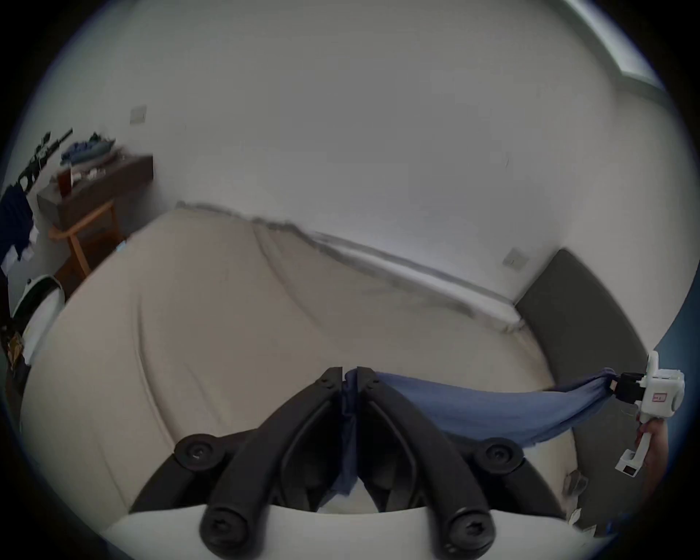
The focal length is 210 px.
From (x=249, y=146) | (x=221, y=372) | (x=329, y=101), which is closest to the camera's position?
(x=221, y=372)

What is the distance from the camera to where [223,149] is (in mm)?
650

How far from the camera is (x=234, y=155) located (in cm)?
67.0

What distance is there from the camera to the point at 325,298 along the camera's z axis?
1.979ft

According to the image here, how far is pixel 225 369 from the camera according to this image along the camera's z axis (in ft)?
1.151

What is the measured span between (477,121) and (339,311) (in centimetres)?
84.1

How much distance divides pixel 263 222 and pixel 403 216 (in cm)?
59.2

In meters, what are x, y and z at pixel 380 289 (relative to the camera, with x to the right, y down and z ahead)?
(0.103, 0.030, 0.712)

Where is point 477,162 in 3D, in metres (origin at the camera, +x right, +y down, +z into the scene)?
(0.492, -0.461, 0.619)

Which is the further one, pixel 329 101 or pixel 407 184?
pixel 407 184

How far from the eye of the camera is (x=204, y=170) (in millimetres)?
704

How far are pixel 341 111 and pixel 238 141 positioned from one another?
422 millimetres

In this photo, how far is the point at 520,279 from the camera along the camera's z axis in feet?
3.047

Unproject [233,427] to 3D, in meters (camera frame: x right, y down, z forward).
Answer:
(-0.210, 0.264, 0.273)

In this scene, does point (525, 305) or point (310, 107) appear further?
point (525, 305)

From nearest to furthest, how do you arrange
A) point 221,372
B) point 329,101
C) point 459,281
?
point 221,372
point 329,101
point 459,281

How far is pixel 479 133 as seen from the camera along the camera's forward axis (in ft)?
1.793

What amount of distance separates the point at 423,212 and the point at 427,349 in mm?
535

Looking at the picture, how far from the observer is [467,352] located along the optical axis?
601mm

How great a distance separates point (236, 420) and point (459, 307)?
84.4cm

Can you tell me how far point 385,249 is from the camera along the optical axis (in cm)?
91.3

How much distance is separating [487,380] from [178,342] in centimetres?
87.0

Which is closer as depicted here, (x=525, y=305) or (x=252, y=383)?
(x=252, y=383)
